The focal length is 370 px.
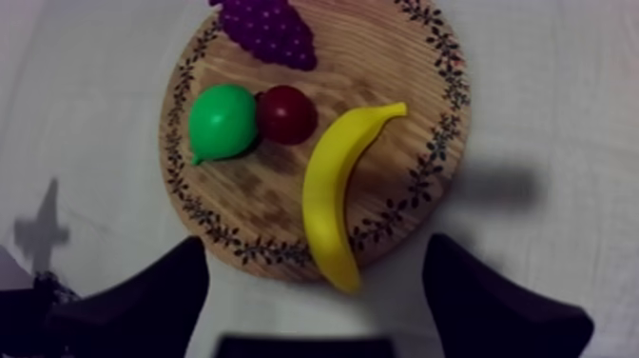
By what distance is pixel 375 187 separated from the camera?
0.286 metres

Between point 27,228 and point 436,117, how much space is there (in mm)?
636

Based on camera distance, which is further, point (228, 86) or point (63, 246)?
point (63, 246)

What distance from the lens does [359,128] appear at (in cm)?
27.4

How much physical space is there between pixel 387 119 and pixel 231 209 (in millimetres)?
158

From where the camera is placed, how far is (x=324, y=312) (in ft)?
0.953

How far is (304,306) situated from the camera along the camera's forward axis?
29.7cm

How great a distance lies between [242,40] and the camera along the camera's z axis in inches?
12.07

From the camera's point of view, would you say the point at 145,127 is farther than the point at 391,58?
Yes

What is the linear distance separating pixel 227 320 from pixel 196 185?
0.433ft

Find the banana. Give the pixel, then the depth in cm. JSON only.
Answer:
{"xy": [338, 195], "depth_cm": 26.8}

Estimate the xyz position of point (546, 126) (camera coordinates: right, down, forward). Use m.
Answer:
(0.174, -0.043, 0.259)

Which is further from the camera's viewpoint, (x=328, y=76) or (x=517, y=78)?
(x=328, y=76)

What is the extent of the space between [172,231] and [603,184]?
402mm

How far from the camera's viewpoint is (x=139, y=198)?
37.7 cm

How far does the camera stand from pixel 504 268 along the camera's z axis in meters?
0.254

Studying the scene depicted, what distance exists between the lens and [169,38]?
40.1cm

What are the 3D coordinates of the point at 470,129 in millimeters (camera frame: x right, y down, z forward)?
(111, -40, 278)
